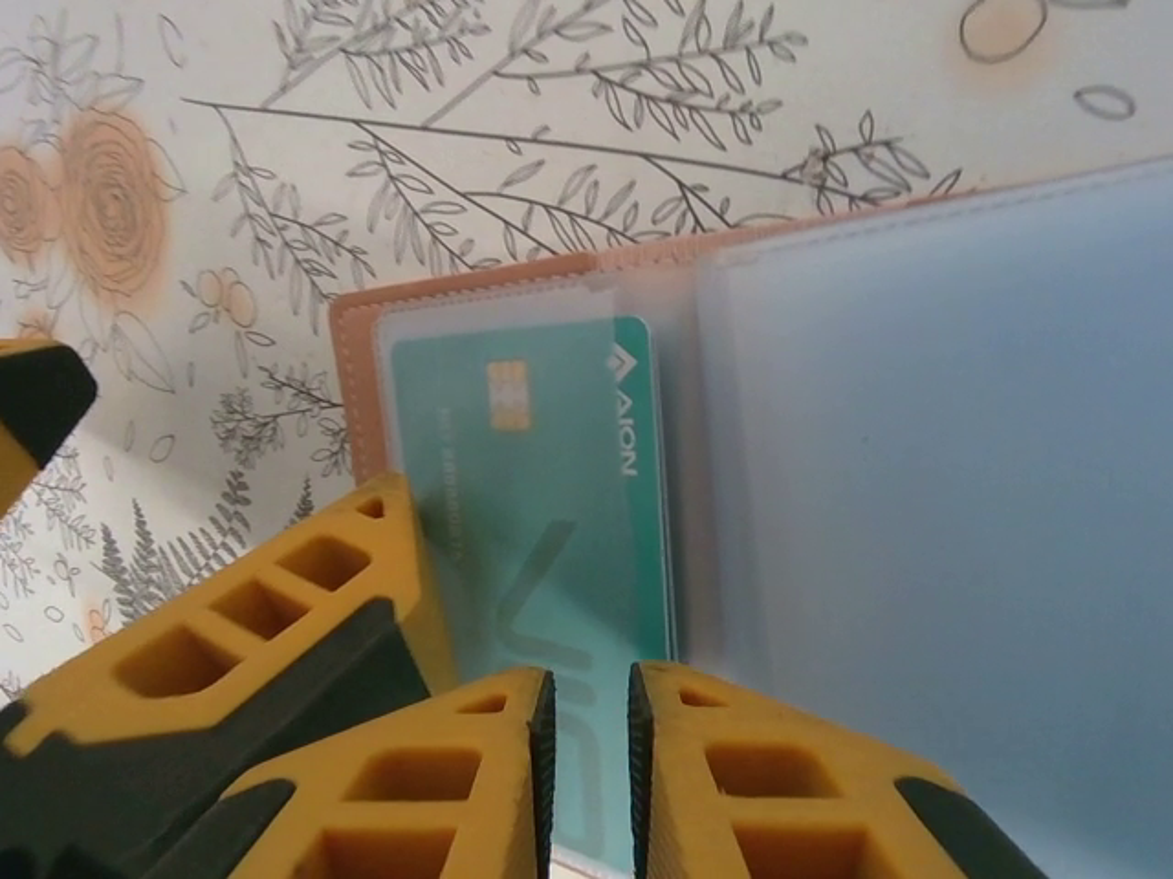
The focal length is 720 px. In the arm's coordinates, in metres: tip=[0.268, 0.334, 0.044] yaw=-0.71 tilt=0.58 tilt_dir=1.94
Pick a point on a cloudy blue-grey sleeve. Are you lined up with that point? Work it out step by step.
Cloudy blue-grey sleeve: pixel (970, 531)
Spot straight below the gripper: (655, 639)
Gap right in the picture ≈ 0.040 m
Gap up in the picture ≈ 0.023 m
Picture right, in the arm's axes = (cos(yaw), sin(yaw)) = (cos(-0.71), sin(-0.71)) = (0.758, -0.652)
Picture up, in the arm's axes = (-sin(yaw), cos(yaw)) = (0.652, 0.758)
Move = gap right × picture right + gap up × picture up = 0.040 × (0.758, -0.652) + 0.023 × (0.652, 0.758) = (0.045, -0.009) m
New position = tip + move = (0.268, 0.334) + (0.045, -0.009) = (0.313, 0.325) m
Distance to move = √(0.045² + (-0.009)²) = 0.046 m
Lined up (within 0.02 m)? 0.046 ≥ 0.02, so no
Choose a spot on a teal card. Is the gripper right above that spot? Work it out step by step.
Teal card: pixel (550, 513)
Spot straight below the gripper: (655, 639)
Gap right in the picture ≈ -0.019 m
Gap up in the picture ≈ 0.017 m
Picture right, in the arm's axes = (cos(yaw), sin(yaw)) = (cos(-0.71), sin(-0.71)) = (0.758, -0.652)
Picture up, in the arm's axes = (-sin(yaw), cos(yaw)) = (0.652, 0.758)
Move = gap right × picture right + gap up × picture up = -0.019 × (0.758, -0.652) + 0.017 × (0.652, 0.758) = (-0.003, 0.025) m
New position = tip + move = (0.268, 0.334) + (-0.003, 0.025) = (0.265, 0.359) m
Distance to move = √((-0.003)² + 0.025²) = 0.025 m
Lined up (within 0.02 m)? 0.025 ≥ 0.02, so no
